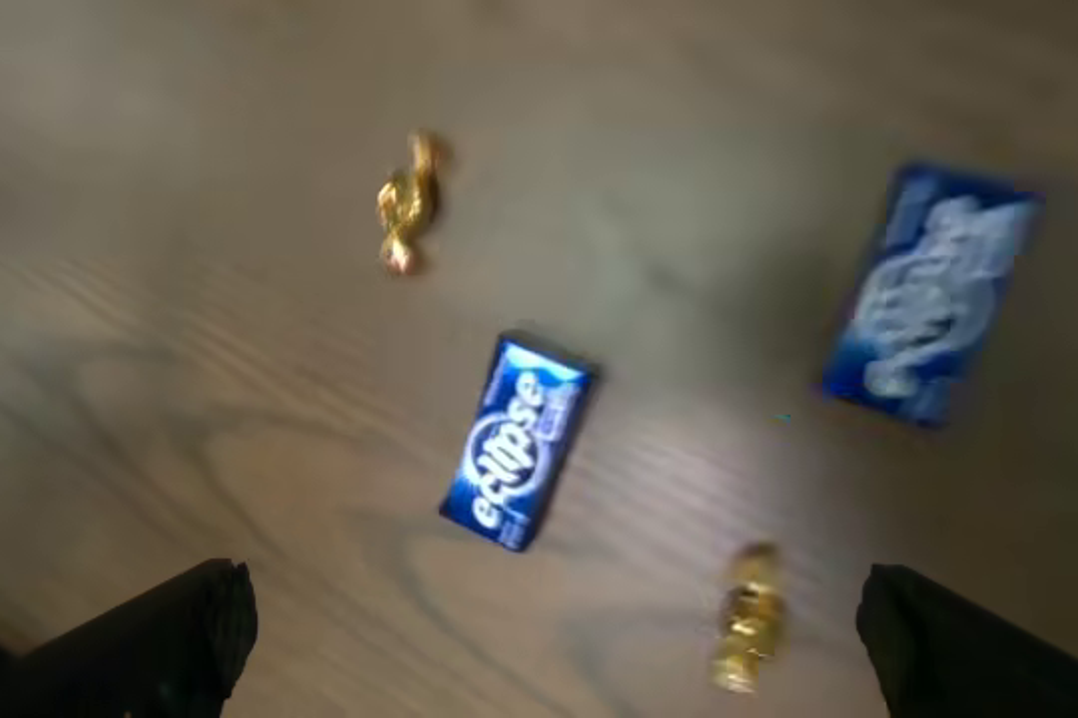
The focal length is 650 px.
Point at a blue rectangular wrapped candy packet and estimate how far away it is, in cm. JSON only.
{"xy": [518, 439], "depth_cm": 28.8}
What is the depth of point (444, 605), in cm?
31.8
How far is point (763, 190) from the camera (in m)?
0.273
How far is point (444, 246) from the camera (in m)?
0.315
